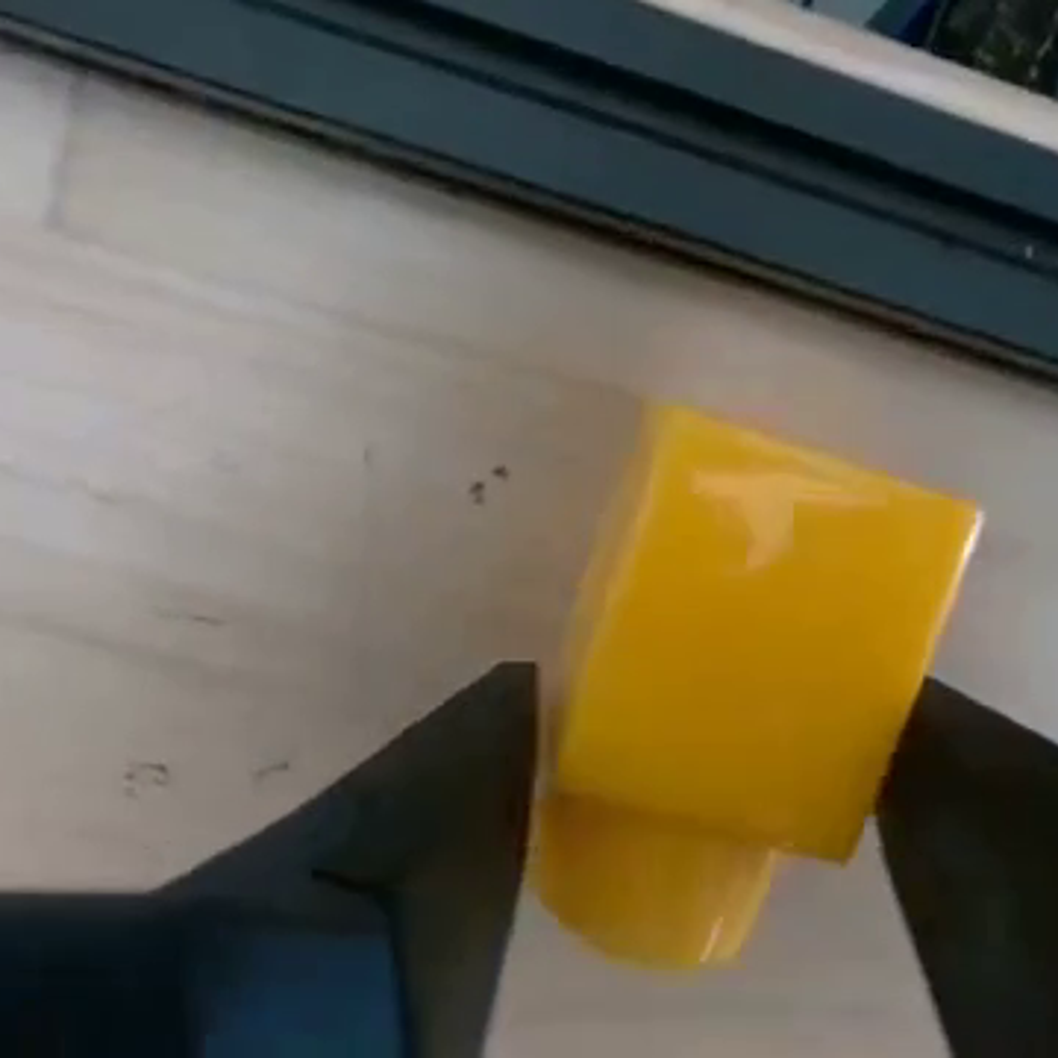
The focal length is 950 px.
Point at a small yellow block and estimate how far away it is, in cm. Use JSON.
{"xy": [756, 662], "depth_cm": 9.1}
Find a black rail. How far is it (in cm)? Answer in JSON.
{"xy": [841, 177], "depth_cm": 10.3}
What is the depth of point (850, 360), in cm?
12.0
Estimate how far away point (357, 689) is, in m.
0.122
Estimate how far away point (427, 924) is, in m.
0.064
